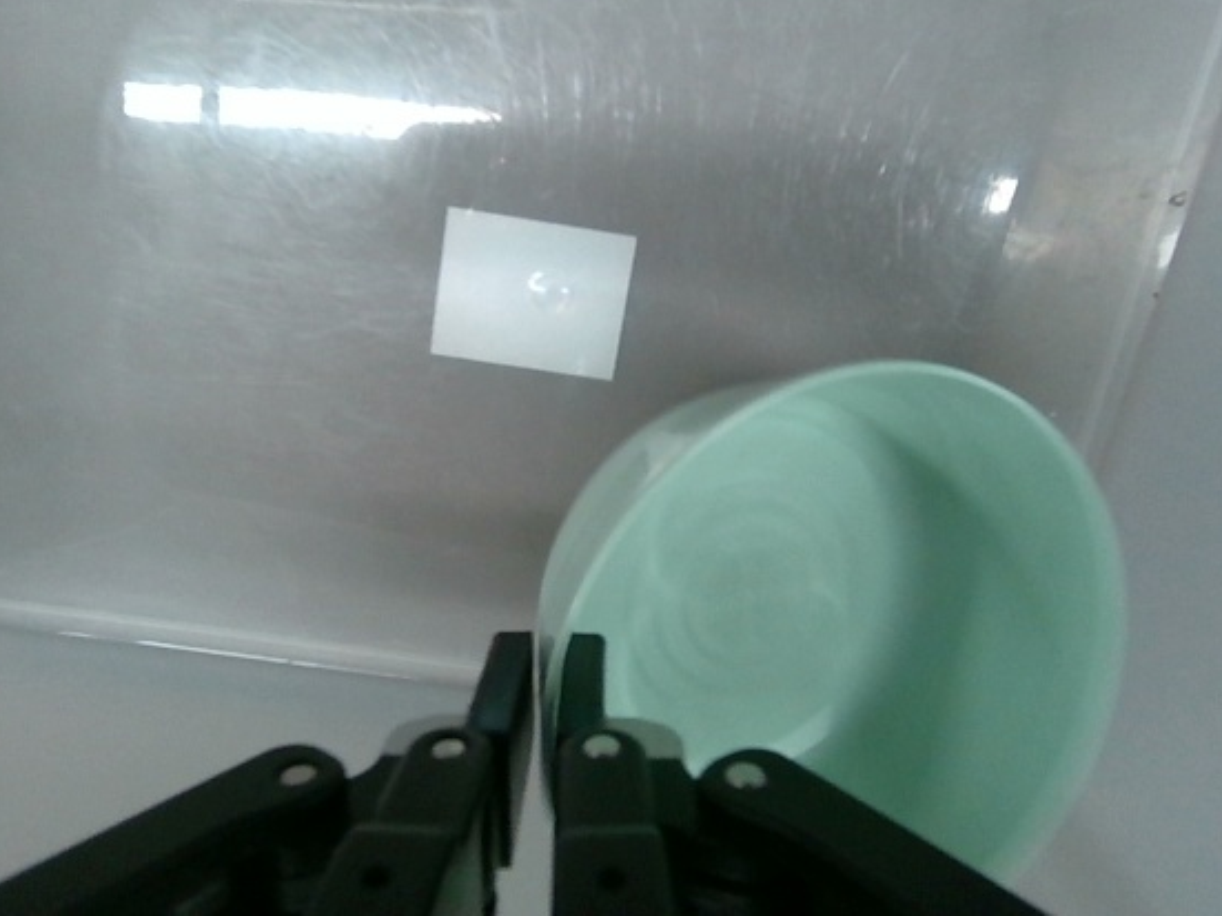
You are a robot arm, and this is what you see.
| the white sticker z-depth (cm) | 20.9 |
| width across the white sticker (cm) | 4.5 |
